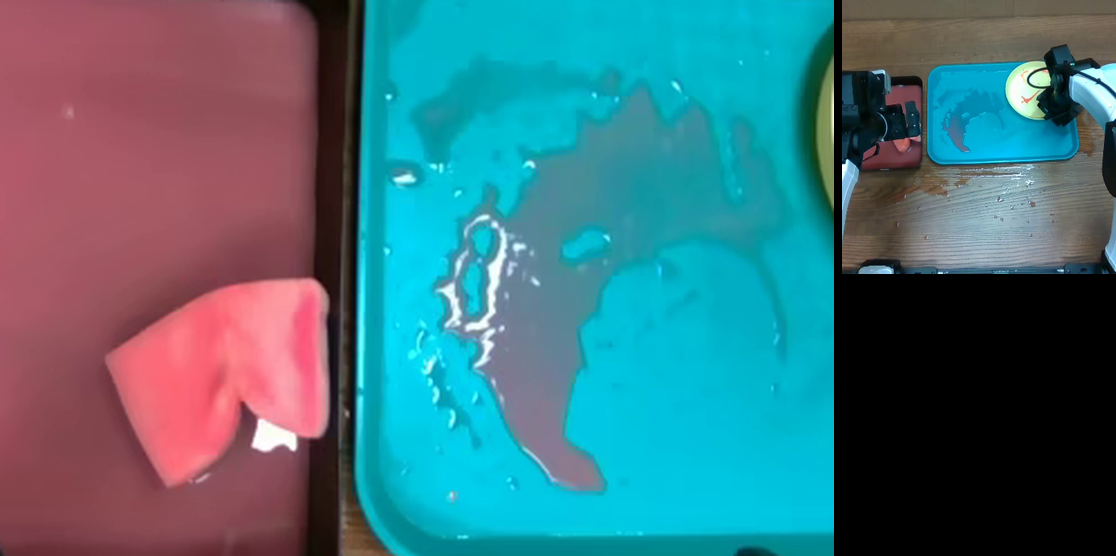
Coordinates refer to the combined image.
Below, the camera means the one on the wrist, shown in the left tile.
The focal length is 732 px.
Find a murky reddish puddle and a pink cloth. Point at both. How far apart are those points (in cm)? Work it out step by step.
Murky reddish puddle: at (586, 254), depth ≈ 33.4 cm
Pink cloth: at (229, 375), depth ≈ 26.6 cm
Offset in the image plane ≈ 15.9 cm
Depth offset = 33.4 − 26.6 = 6.8 cm
Distance = √(offset in the image plane² + depth offset²) = √(15.9² + 6.8²) = 17.3 cm
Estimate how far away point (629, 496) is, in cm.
32.7
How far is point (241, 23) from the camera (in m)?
0.312
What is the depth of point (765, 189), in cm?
35.3
